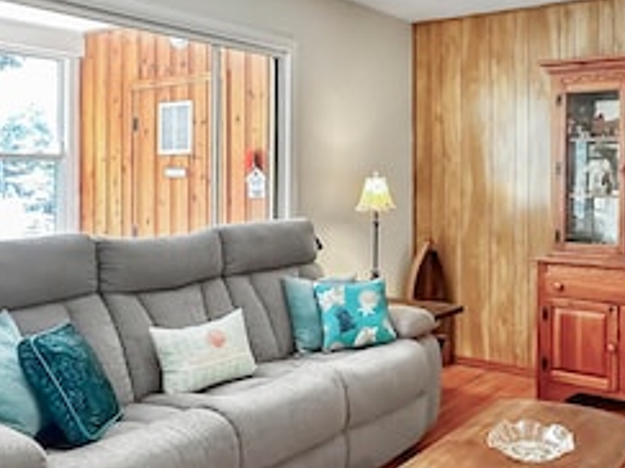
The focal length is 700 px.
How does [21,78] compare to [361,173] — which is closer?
[21,78]

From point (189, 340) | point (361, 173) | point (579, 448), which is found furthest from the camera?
point (361, 173)

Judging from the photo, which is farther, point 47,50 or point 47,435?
point 47,50

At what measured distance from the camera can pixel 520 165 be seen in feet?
14.8

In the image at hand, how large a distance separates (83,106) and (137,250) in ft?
3.01

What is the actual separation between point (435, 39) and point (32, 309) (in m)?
3.28

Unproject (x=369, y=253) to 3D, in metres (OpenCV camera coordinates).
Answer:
(0.42, 0.12, 4.77)

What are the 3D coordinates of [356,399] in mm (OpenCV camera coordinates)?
(211, 691, 3013)

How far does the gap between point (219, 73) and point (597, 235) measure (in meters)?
2.38

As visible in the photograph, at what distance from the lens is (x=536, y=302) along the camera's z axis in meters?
4.13

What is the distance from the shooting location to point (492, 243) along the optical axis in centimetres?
470

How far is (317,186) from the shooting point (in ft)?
14.5

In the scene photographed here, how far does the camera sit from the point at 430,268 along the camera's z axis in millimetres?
4976

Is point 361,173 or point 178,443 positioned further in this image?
point 361,173

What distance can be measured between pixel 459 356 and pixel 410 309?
4.88 ft

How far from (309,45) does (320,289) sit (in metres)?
1.61

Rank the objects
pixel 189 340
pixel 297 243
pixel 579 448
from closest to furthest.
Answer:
pixel 579 448, pixel 189 340, pixel 297 243

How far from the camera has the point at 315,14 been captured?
430 cm

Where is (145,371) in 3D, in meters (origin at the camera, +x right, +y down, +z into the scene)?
(-0.64, 0.54, 3.03)

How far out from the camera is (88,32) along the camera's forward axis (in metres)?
3.57

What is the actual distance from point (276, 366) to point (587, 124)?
7.50 feet

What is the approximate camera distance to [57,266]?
2.92 metres

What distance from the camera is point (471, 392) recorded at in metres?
4.27
